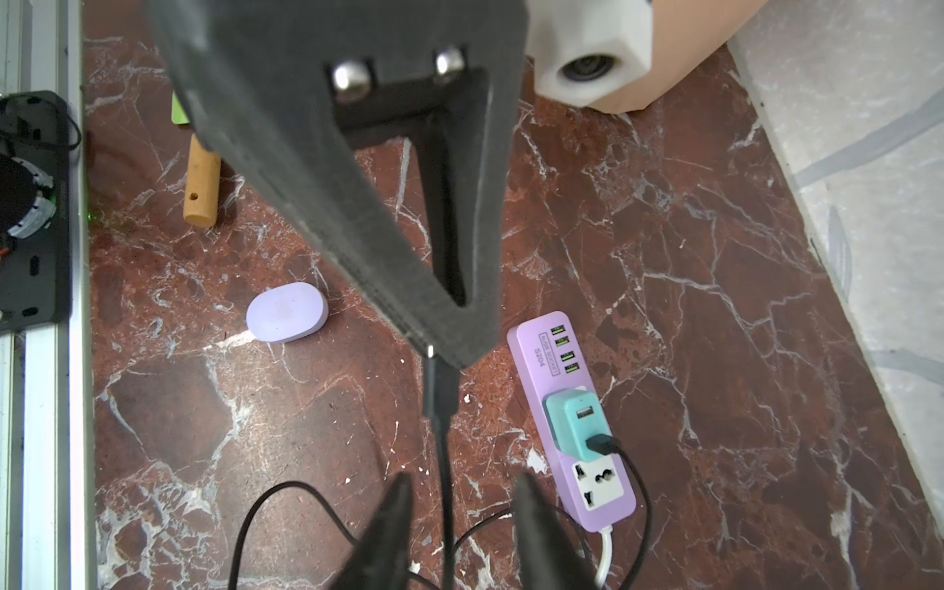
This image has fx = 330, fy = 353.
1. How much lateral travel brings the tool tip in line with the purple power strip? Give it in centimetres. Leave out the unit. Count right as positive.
6.8
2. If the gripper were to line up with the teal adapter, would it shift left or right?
right
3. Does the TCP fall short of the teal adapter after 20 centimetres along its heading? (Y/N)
N.
